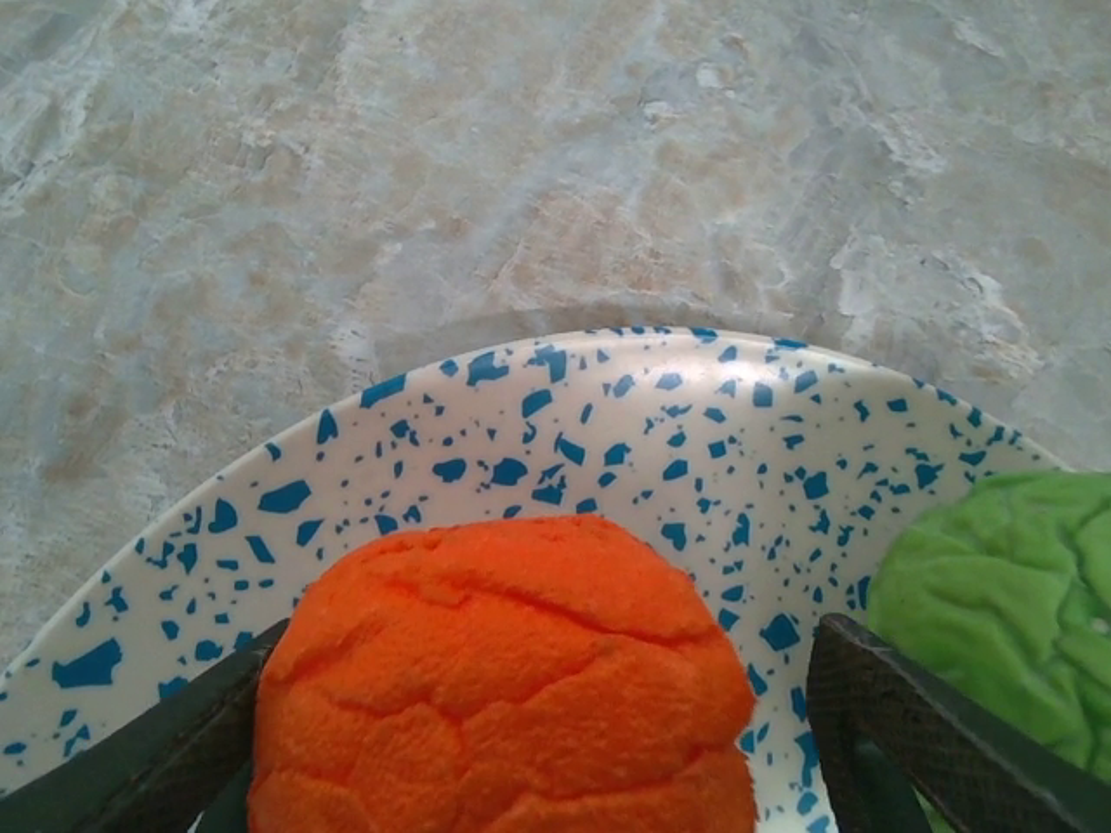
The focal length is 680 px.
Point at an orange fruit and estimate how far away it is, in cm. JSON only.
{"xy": [504, 686], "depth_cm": 6.3}
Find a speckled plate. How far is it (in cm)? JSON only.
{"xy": [608, 408], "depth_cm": 12.5}
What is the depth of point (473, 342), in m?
0.134
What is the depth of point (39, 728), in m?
0.101
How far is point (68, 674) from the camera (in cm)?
10.2
